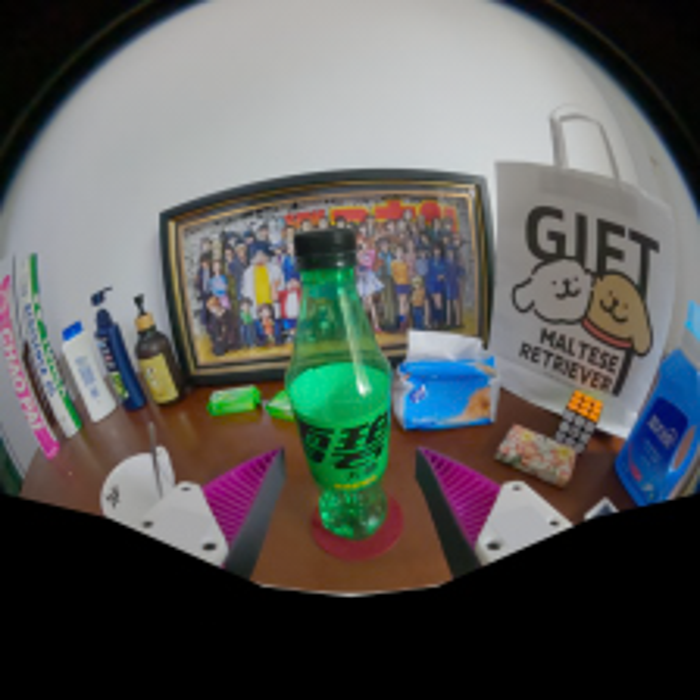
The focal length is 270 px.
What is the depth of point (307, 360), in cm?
14.4
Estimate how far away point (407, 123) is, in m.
0.39
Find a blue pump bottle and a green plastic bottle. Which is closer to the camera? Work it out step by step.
Blue pump bottle: at (123, 367), depth ≈ 37.8 cm
Green plastic bottle: at (339, 376), depth ≈ 14.0 cm
Depths: 14.0 < 37.8
Closer: green plastic bottle
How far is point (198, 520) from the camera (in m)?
0.07
